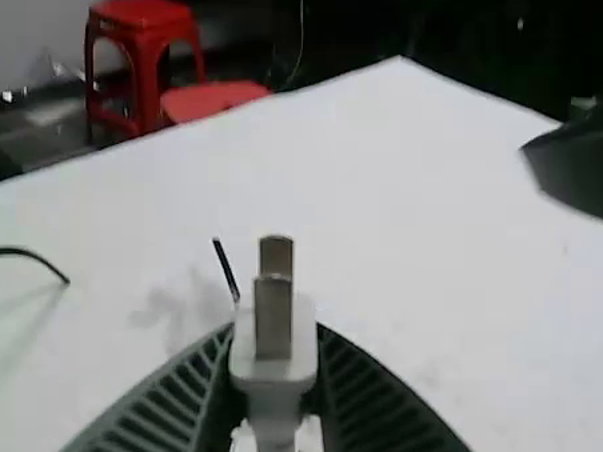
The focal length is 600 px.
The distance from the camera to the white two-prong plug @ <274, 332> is 10.7cm.
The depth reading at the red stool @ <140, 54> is 166.7cm.
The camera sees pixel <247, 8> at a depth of 228.1cm.
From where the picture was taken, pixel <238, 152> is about 47.9cm away.
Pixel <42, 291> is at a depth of 33.9cm.
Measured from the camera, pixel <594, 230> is 41.5cm away.
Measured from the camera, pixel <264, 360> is 10.9cm away.
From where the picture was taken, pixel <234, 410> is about 10.7cm away.
